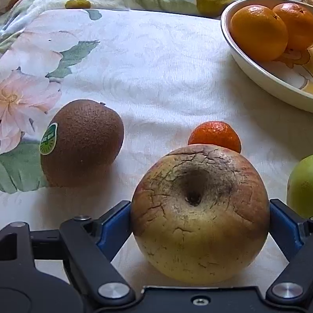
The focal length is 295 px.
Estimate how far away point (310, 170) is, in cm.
16.5
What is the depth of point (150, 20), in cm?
31.9
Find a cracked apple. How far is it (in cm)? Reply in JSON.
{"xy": [200, 212], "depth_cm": 11.4}
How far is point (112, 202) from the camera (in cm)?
17.9
